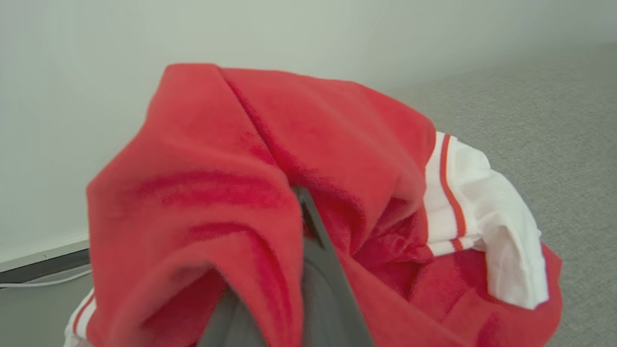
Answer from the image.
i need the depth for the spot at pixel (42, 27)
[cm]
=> 32.8 cm
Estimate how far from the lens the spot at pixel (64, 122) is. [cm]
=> 41.1 cm
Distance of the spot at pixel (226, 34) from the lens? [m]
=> 0.408 m
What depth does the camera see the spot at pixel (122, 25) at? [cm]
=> 35.7 cm
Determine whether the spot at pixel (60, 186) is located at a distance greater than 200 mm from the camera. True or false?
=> true
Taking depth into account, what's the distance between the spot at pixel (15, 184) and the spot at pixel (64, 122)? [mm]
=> 127 mm
